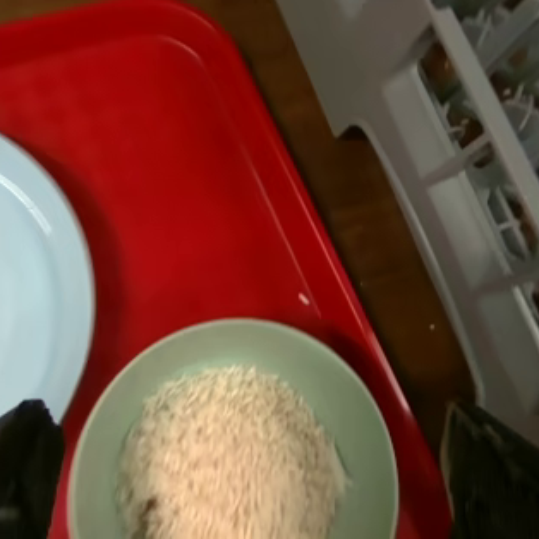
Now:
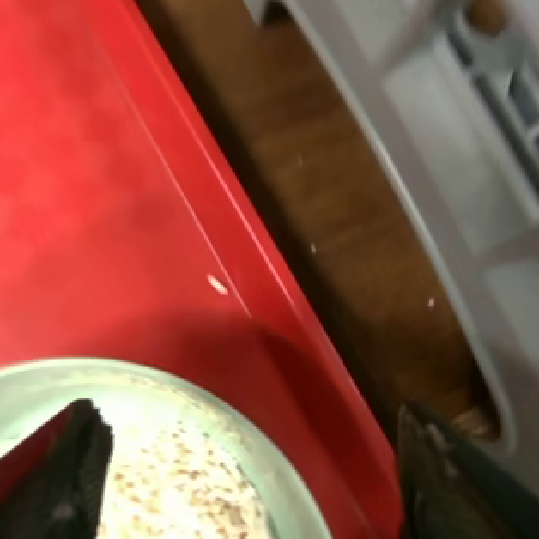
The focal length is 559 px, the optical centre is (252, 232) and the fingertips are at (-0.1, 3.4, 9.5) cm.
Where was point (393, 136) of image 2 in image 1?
[428, 219]
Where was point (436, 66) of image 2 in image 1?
[459, 185]
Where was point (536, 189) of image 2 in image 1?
[507, 256]
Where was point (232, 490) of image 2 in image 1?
[310, 426]
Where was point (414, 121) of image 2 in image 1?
[443, 212]
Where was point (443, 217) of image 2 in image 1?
[455, 267]
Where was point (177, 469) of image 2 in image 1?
[277, 409]
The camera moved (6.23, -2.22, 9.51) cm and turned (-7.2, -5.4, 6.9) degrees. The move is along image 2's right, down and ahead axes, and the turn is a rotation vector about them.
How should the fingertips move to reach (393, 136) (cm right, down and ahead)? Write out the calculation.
In image 1: (428, 219)
Lens distortion: small
Without the rotation = (428, 219) rotated by (7.2, 5.4, -6.9) degrees = (483, 121)
Disparity in x = 483 - 393 = 90 px
Pixels from centre = 483 - 252 = 231 px
Depth = (focal length * move right - pixels from centre * move ahead) / disparity = (559 * 6.23 - 231 * 9.51) / 90 = (3482.57 - 2196.81) / 90 = 1285.76 / 90 = 14.3 cm
Right of the camera = (x - centre x) * depth / focal length = (393 - 252) * 14.3 / 559 = 3.6 cm
Down from the camera = (y - centre y) * depth / focal length = (136 - 232) * 14.3 / 559 = -2.5 cm
From the fingertips = (right, down, depth) - fingertips = (3.6, -2.5, 14.3) - (-0.1, 3.4, 9.5) = (3.7, -5.9, 4.8) cm
Is that point where the fingertips would close? no
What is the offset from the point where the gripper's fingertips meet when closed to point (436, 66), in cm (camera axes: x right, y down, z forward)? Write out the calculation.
In image 1: (459, 185)
Lens distortion: small
Without the rotation = (459, 185) rotated by (7.2, 5.4, -6.9) degrees = (515, 80)
Disparity in x = 515 - 436 = 79 px
Pixels from centre = 515 - 252 = 263 px
Depth = (focal length * move right - pixels from centre * move ahead) / disparity = (559 * 6.23 - 263 * 9.51) / 79 = (3482.57 - 2501.13) / 79 = 981.44 / 79 = 12.4 cm
Right of the camera = (x - centre x) * depth / focal length = (436 - 252) * 12.4 / 559 = 4.1 cm
Down from the camera = (y - centre y) * depth / focal length = (66 - 232) * 12.4 / 559 = -3.7 cm
From the fingertips = (right, down, depth) - fingertips = (4.1, -3.7, 12.4) - (-0.1, 3.4, 9.5) = (4.2, -7.1, 2.9) cm
Is that point where the fingertips would close? no
